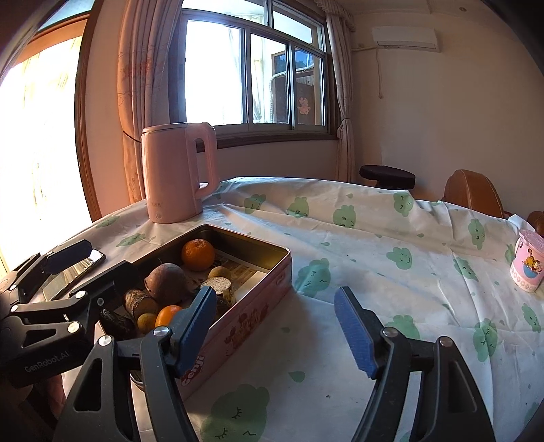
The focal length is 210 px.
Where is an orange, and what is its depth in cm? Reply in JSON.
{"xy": [197, 252], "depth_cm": 25.5}
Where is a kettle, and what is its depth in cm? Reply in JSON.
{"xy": [174, 194], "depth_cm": 40.5}
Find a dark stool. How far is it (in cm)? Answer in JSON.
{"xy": [391, 178], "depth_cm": 169.7}
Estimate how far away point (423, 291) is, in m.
0.208
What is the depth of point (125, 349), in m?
0.062
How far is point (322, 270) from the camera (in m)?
0.263
